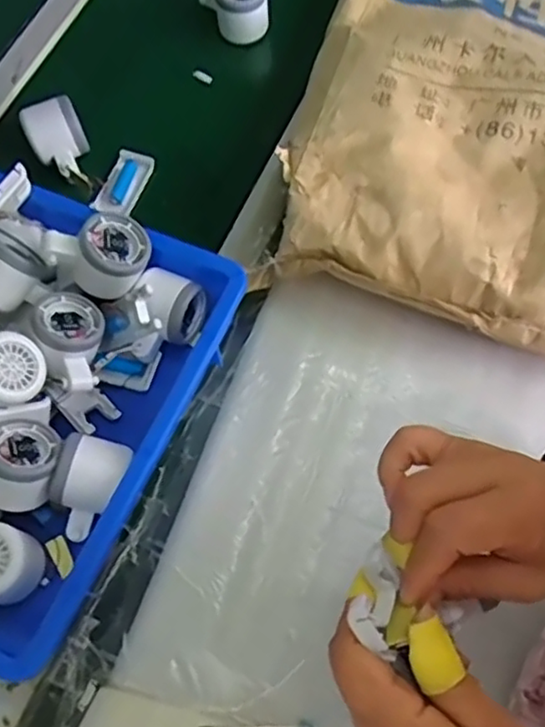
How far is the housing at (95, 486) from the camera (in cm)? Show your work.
Edges: (120, 444), (71, 541)
Actual size ≈ 8.9 cm
Size in the image = √((120 − 71)² + (541 − 444)²) = 109 px
Focal length ≈ 650 px
Depth = focal length × actual size / size in the image = 650 × 8.9 / 109 = 53.1 cm
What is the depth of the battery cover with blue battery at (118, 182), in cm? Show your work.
Edges: (141, 154), (108, 212)
Actual size ≈ 7.1 cm
Size in the image = √((141 − 108)² + (212 − 154)²) = 67 px
Depth = focal length × actual size / size in the image = 650 × 7.1 / 67 = 68.9 cm
